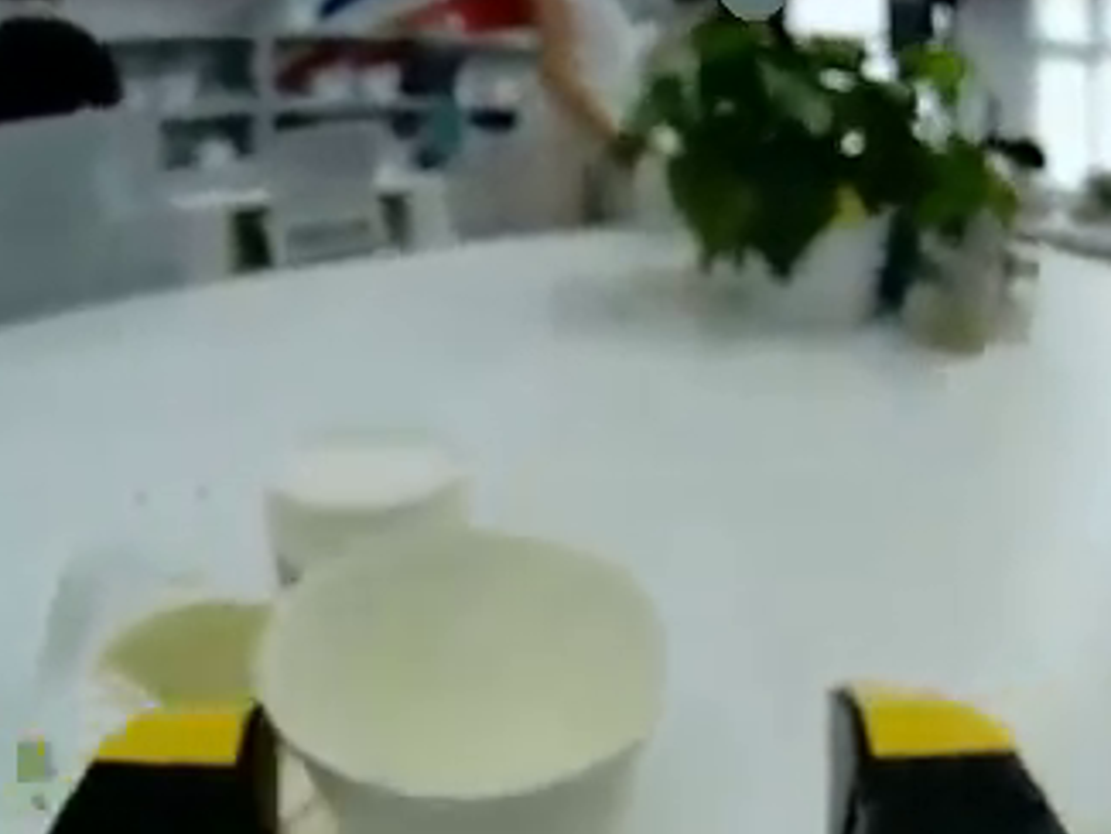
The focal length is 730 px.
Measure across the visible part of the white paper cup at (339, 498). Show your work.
Real size ~ 5.0 cm
Opposite edges: (272, 522), (452, 460)
Apparent size = sqrt((452 - 272)**2 + (522 - 460)**2) = 190 px
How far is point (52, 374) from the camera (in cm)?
53.3
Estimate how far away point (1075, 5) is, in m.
3.522
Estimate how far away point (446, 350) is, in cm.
58.2
